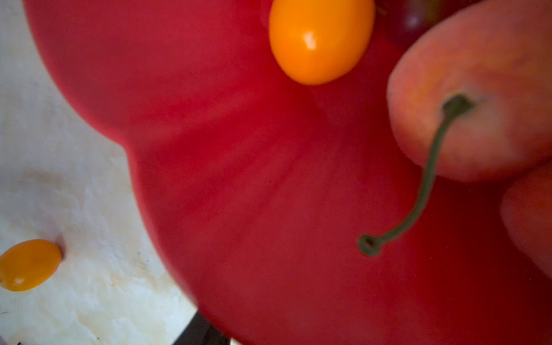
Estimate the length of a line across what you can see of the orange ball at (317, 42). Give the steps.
Real size ≈ 3.0 cm
Opposite edges: (270, 42), (367, 42)
Size in pixels = 367 - 270 = 97 px
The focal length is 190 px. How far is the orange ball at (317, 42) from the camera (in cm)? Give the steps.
Distance from the camera = focal length · real size / size in pixels = 190 · 3.0 / 97 = 5.9 cm
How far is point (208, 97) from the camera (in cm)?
7.2
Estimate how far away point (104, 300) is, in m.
0.149
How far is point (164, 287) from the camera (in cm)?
12.8
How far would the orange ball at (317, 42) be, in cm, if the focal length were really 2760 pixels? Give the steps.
Distance from the camera = focal length · real size / size in pixels = 2760 · 3.0 / 97 = 85.4 cm
